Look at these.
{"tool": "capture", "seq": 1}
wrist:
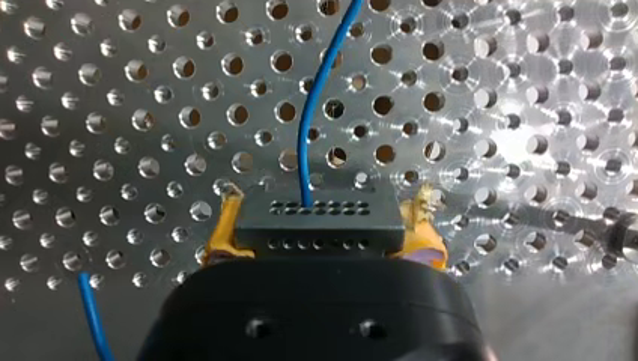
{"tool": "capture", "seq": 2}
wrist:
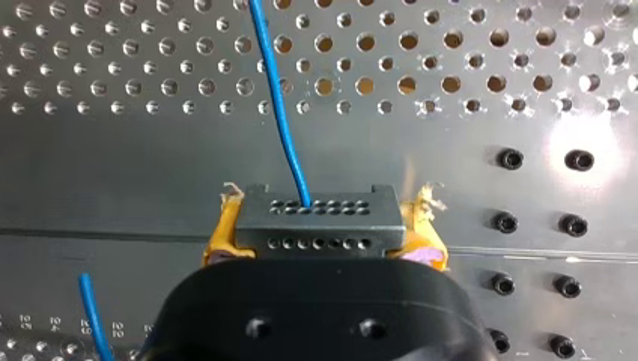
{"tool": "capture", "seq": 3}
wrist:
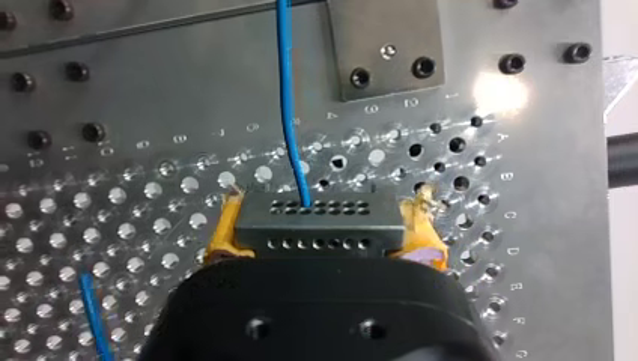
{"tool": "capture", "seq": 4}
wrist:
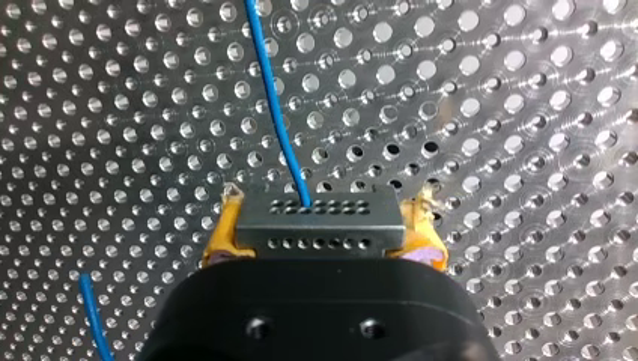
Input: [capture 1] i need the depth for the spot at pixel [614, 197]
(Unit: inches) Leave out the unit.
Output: 7.2
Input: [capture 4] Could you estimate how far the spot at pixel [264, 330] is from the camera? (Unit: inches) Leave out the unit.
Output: 2.9
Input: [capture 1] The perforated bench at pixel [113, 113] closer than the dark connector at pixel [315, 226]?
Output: No.
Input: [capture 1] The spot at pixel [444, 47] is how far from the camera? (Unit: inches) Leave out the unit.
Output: 7.0
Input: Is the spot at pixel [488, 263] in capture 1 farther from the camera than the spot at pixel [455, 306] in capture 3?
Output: Yes.
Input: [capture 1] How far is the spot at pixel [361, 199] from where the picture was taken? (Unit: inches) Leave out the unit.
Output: 4.9
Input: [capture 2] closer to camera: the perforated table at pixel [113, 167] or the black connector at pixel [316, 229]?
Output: black connector
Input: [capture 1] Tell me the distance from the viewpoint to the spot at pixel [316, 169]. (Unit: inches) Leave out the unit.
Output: 7.5
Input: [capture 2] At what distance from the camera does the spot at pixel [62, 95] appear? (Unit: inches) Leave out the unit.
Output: 9.6
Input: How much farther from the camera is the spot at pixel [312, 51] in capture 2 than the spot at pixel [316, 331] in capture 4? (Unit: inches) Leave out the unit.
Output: 5.9
